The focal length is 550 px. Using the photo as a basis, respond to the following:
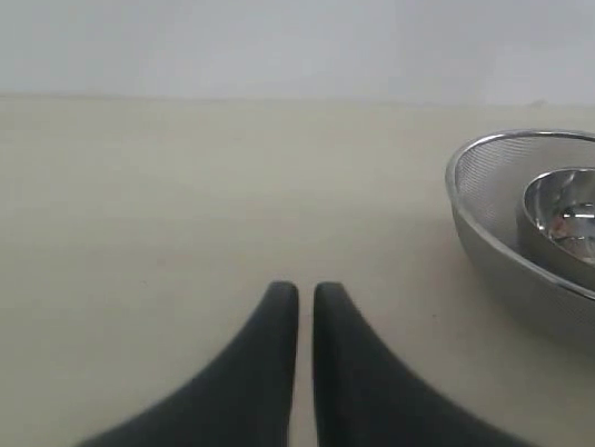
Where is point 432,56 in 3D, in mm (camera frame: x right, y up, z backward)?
(162, 202, -648)

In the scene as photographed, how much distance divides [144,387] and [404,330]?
0.525 ft

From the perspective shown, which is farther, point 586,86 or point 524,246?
point 586,86

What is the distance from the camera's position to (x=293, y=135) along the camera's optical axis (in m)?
0.59

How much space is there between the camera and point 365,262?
1.345ft

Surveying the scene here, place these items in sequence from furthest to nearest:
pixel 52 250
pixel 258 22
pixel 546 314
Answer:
pixel 258 22 → pixel 52 250 → pixel 546 314

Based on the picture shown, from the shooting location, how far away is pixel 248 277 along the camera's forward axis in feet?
1.29

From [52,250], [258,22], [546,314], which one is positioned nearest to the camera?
[546,314]

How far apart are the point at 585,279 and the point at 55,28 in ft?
1.92

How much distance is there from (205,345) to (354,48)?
0.43 m

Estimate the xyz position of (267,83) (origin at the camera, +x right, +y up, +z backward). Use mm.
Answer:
(-37, 171, -664)

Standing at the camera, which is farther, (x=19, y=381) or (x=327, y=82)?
(x=327, y=82)

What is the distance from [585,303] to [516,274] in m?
0.04

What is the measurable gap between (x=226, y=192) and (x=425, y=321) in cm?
21.5

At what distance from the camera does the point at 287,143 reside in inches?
22.57

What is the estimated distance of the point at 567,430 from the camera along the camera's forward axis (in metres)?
0.30

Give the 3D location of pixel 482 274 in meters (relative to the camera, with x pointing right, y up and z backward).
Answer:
(0.119, -0.032, -0.352)

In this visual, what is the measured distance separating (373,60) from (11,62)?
419 mm

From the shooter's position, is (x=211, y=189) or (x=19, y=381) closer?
(x=19, y=381)

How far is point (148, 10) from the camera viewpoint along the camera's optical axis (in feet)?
1.99

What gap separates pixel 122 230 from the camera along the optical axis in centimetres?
43.5

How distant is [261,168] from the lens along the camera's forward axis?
0.53m

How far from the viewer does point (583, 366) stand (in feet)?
1.09
